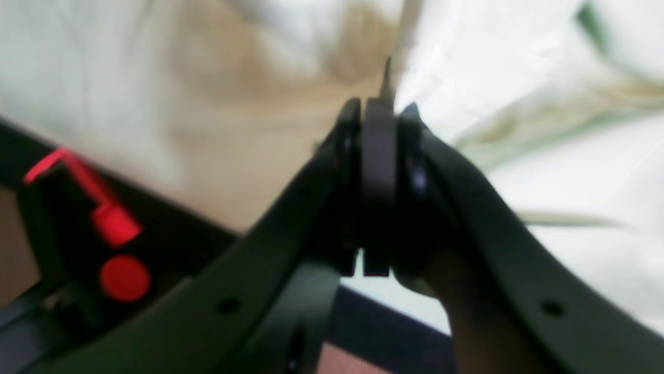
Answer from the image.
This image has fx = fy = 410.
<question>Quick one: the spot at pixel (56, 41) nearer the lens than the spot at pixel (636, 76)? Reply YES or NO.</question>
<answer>NO</answer>
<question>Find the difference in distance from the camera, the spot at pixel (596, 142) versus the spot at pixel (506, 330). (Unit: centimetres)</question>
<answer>8.5 cm</answer>
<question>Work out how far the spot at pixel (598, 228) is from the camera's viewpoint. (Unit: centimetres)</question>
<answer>15.0 cm</answer>
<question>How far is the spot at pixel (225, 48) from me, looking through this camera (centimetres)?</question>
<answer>17.8 cm</answer>
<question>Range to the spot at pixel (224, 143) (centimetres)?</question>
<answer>19.0 cm</answer>
